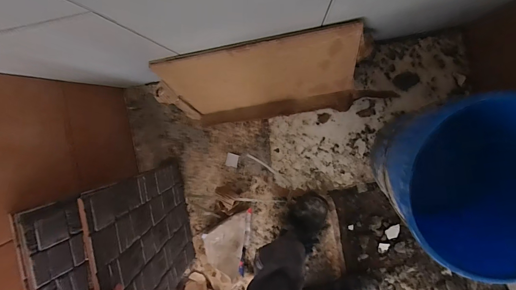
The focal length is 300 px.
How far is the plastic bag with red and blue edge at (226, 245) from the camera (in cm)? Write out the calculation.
Edges: (239, 212), (232, 281)
True span: about 21.2 cm
Apparent span = sqrt((239 - 232)^2 + (281 - 212)^2) = 69 px
Distance = focal length * true span / apparent span = 300 * 21.2 / 69 = 92.2 cm
